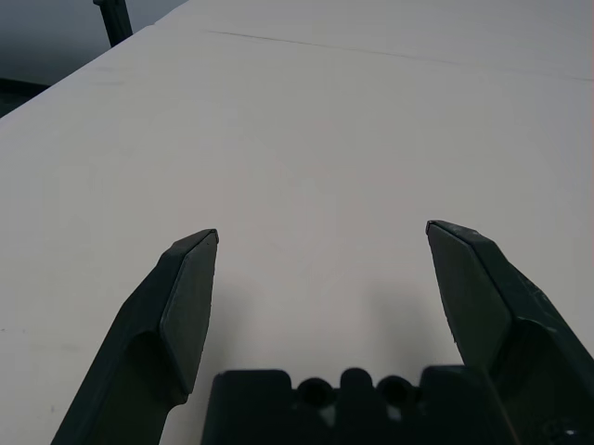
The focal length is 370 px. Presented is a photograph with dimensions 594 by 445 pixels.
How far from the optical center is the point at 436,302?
16.9 centimetres

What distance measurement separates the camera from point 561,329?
72mm

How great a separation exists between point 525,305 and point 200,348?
0.081 meters

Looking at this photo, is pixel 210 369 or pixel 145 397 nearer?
pixel 145 397

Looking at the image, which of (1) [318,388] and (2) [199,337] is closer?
(1) [318,388]

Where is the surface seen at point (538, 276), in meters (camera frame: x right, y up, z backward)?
(0.124, -0.027, -0.186)

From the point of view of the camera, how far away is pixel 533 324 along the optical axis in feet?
0.244

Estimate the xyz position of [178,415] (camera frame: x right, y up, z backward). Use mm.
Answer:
(-40, -65, -124)

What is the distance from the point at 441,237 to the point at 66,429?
10.3 cm

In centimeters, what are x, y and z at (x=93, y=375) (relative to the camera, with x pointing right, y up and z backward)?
(-3.8, -2.8, -6.8)

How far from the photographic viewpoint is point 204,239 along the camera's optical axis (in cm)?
11.2

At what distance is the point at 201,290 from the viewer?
0.106 m

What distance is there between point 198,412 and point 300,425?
0.082m

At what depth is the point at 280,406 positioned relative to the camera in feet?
0.201

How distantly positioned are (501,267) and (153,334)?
0.082m

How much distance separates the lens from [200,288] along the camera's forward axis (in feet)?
0.343

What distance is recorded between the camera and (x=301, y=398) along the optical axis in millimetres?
63

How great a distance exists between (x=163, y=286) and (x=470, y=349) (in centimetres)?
7.8

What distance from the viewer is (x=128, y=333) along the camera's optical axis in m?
0.075

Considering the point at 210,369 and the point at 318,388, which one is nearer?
the point at 318,388
